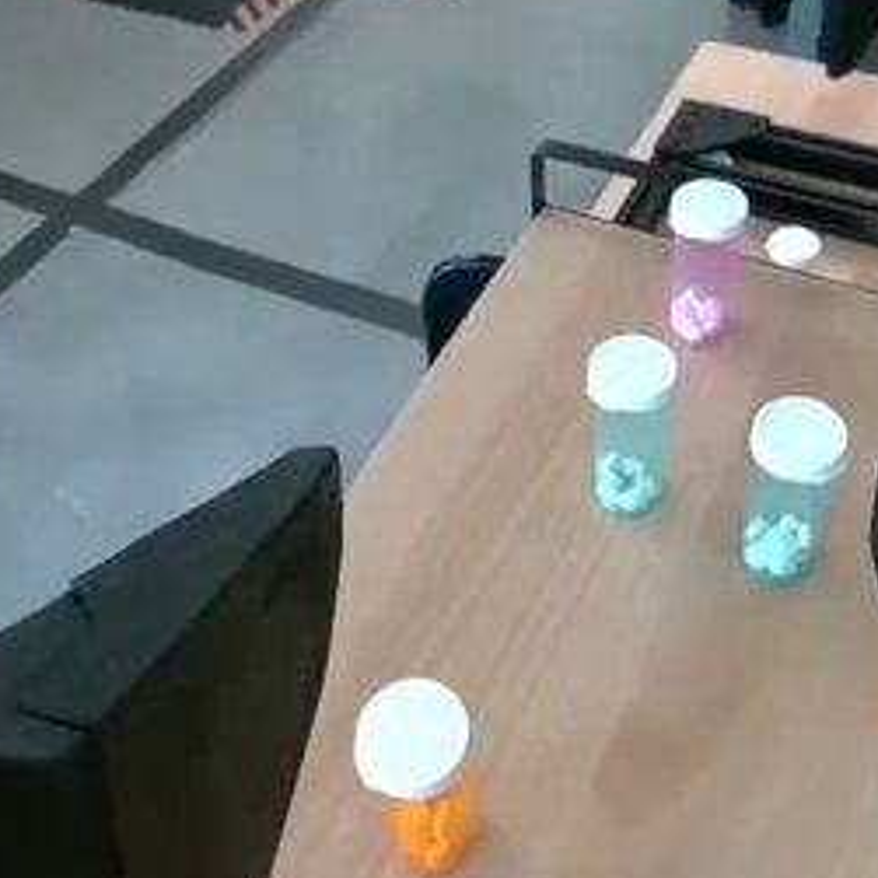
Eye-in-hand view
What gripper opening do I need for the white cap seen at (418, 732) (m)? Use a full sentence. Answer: A grasp on the white cap seen at (418, 732) requires a jaw opening of about 0.025 m.
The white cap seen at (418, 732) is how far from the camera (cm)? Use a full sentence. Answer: Measured from the camera, the white cap seen at (418, 732) is 26.1 cm away.
